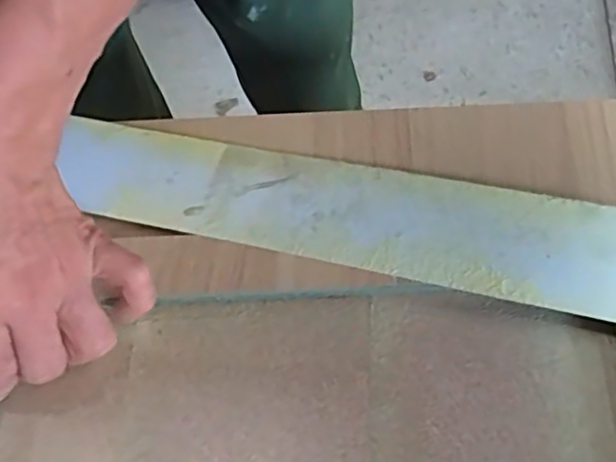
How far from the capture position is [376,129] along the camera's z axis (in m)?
0.415

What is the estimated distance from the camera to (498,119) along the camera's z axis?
0.400 meters

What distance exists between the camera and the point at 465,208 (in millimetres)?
365

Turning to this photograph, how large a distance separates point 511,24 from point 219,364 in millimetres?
1143

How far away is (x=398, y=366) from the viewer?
0.350m

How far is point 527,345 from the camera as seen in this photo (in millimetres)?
338

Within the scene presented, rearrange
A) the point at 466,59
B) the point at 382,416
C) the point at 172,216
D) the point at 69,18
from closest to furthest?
the point at 69,18
the point at 382,416
the point at 172,216
the point at 466,59

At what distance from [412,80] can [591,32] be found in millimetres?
411

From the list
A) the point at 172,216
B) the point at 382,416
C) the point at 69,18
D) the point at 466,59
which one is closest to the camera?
the point at 69,18

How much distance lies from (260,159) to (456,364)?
18.3 centimetres

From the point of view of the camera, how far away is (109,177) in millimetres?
413

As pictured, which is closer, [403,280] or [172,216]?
[403,280]

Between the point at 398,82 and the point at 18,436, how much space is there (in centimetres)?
99.1

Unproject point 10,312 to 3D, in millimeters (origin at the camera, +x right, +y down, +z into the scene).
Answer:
(-137, 39, 314)

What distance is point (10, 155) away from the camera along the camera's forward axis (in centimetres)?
31.2

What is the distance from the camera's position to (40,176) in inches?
12.86

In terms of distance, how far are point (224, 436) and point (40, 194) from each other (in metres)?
0.159

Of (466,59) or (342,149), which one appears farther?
(466,59)

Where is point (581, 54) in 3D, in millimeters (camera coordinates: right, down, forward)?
(570, -368, 1181)

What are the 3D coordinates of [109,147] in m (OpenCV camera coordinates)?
(-0.127, -0.055, 0.426)

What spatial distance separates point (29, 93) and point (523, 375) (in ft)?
0.955

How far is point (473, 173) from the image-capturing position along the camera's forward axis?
383 millimetres

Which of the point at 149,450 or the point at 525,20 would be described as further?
the point at 525,20
